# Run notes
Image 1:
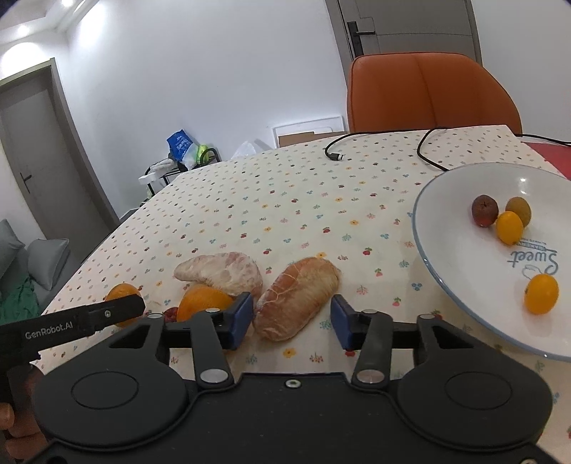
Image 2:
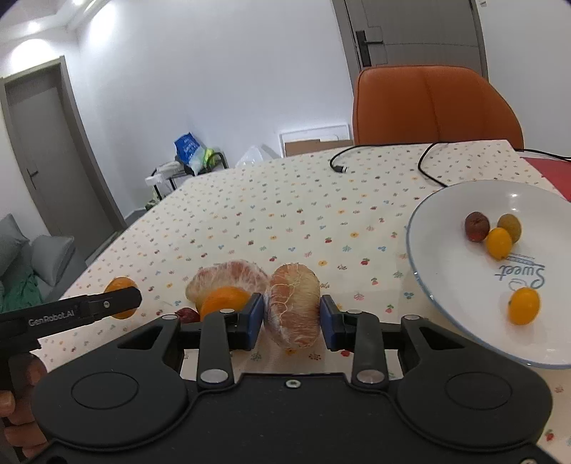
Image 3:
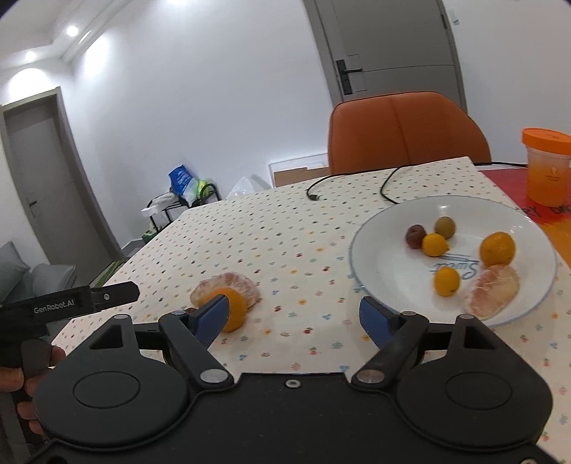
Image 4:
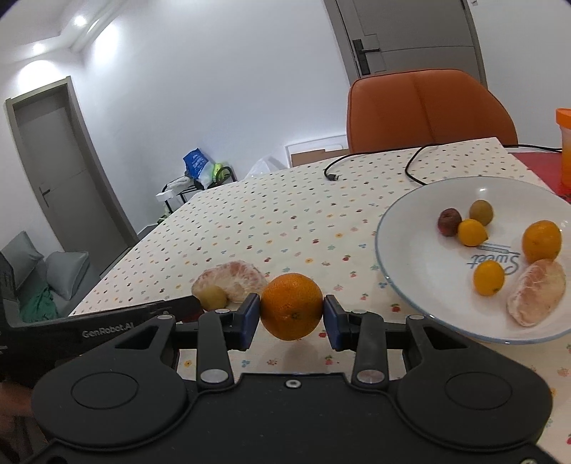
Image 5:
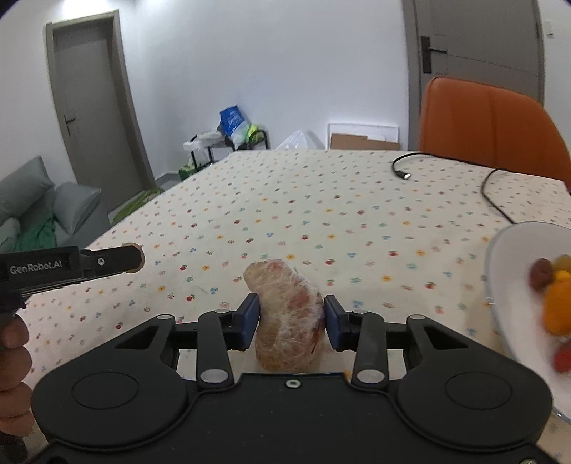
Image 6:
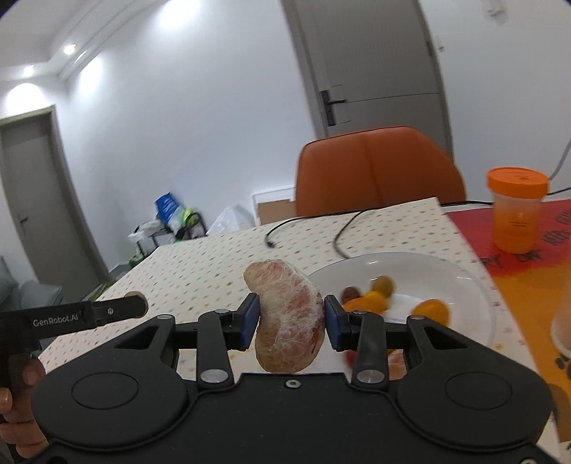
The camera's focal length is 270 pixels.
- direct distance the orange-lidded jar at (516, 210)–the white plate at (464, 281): 0.152 m
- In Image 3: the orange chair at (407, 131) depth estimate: 0.644 m
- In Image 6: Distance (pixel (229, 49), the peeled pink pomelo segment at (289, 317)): 1.906 m
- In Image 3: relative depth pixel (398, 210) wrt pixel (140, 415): 0.260 m
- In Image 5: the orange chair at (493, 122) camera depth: 0.456 m
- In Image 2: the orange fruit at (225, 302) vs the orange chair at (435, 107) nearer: The orange fruit
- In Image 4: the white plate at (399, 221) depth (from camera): 0.224 m
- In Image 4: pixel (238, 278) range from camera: 0.248 m
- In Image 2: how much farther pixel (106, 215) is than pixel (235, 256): 1.996 m
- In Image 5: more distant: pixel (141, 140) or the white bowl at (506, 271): Pixel (141, 140)
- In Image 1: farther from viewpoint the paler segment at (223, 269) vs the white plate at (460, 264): The paler segment
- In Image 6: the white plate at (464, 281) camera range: 0.226 m
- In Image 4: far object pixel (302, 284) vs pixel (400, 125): Pixel (400, 125)
